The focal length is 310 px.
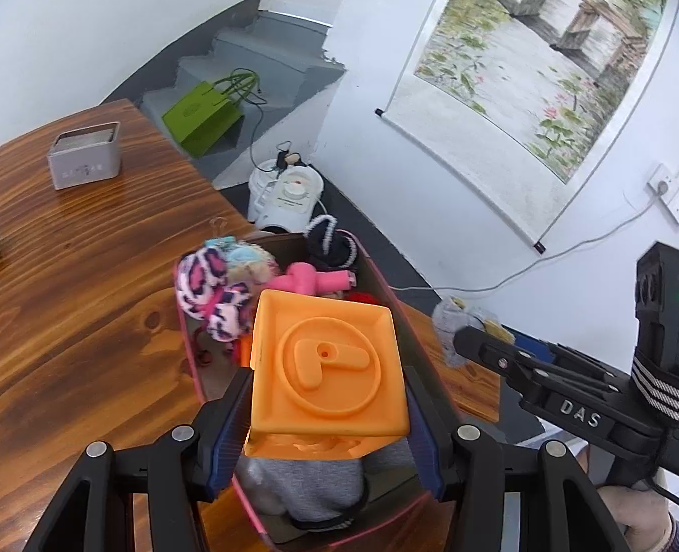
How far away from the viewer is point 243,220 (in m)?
0.363

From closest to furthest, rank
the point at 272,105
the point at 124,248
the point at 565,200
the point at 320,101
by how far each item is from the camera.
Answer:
1. the point at 124,248
2. the point at 565,200
3. the point at 272,105
4. the point at 320,101

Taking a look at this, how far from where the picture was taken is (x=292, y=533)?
168mm

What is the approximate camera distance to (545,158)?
2.397ft

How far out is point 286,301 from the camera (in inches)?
4.32

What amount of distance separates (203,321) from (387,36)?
124.4cm

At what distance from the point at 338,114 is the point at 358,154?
8.62 inches

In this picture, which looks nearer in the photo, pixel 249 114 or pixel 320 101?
pixel 249 114

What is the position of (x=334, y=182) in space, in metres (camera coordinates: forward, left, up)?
(1.438, 0.019, 0.449)

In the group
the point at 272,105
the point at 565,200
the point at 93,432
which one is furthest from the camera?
the point at 272,105

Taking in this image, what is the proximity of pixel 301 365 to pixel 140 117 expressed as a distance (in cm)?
64.1

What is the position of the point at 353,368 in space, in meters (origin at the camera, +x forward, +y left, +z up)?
(0.100, -0.005, -0.031)

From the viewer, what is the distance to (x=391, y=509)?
0.170 metres

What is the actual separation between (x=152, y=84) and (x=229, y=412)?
79.97 inches

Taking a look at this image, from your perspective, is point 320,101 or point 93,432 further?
point 320,101

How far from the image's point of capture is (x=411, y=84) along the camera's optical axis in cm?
95.7

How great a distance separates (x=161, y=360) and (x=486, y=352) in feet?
0.813

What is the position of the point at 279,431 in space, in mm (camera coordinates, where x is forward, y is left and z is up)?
(82, 18, -46)

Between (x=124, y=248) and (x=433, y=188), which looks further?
(x=433, y=188)

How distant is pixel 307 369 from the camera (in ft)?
0.309

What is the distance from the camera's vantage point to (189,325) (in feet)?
0.811

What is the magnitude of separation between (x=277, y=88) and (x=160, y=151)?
98.1cm

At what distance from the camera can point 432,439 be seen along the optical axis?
7.1 cm
